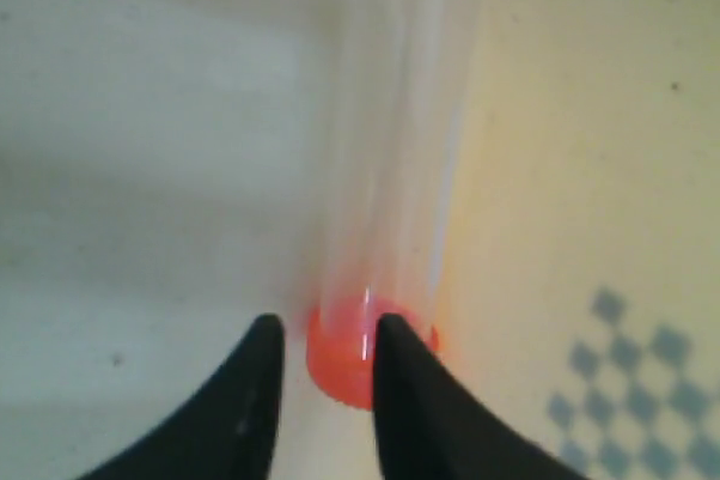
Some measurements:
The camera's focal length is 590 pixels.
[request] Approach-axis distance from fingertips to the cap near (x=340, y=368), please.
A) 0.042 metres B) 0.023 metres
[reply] B)
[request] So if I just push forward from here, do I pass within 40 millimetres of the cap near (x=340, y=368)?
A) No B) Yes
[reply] B)
